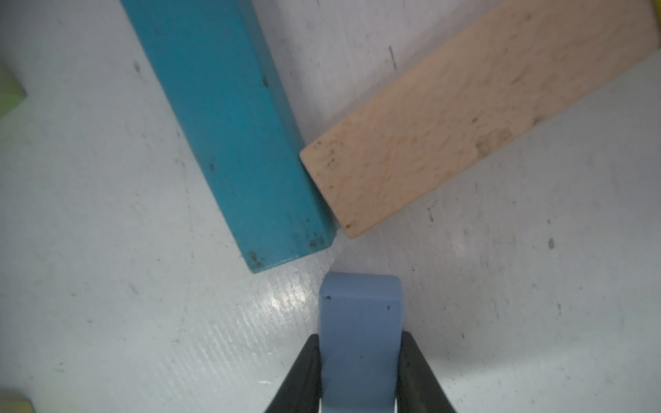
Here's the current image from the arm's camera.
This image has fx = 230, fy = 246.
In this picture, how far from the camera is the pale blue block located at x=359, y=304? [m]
approx. 0.077 m
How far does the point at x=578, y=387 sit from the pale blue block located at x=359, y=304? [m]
approx. 0.098 m
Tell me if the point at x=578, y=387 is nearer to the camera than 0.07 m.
no
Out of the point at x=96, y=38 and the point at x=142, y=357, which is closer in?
the point at x=96, y=38
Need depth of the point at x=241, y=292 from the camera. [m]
approx. 0.092 m
